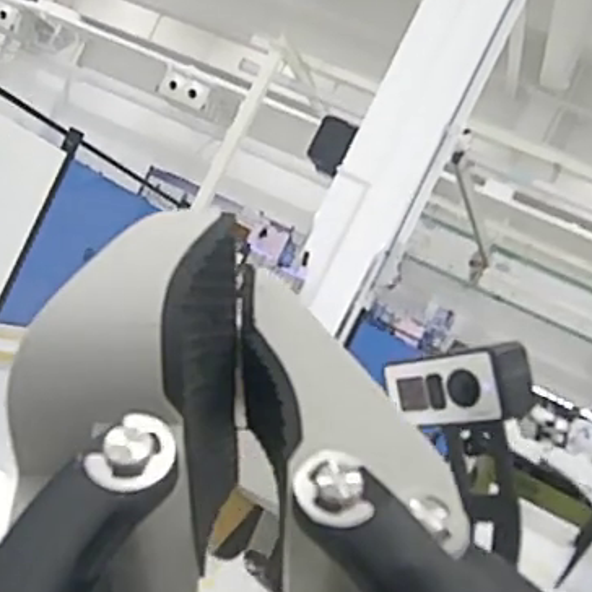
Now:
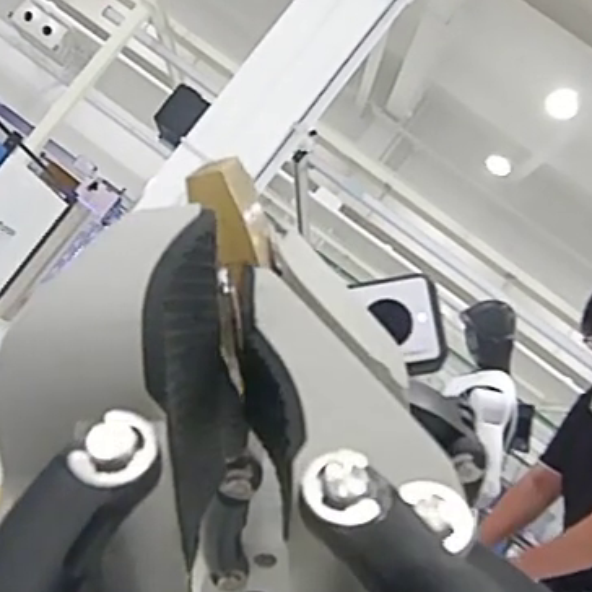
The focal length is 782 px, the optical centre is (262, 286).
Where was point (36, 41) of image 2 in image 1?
[185, 106]
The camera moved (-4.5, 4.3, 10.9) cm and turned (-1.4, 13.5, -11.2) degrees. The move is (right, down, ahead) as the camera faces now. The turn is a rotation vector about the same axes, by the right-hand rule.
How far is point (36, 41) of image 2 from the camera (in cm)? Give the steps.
In image 1: (185, 106)
Lens distortion: small
Without the rotation = (185, 106) rotated by (1.4, -13.5, 11.2) degrees = (32, 46)
Disparity in y = 46 - 41 = 5 px, too small to triangulate
Depth ≈ 730.4 cm
